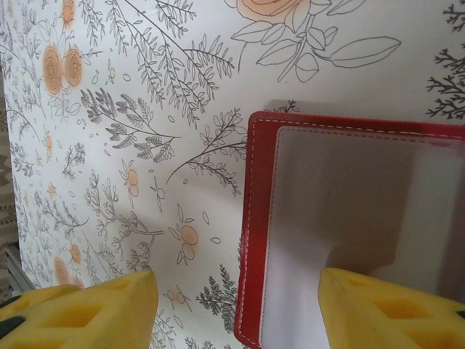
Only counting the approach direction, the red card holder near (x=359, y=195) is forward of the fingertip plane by 0.7 cm.
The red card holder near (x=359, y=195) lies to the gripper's right.
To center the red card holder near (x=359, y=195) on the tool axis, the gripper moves 3.8 cm right and 2.8 cm up.
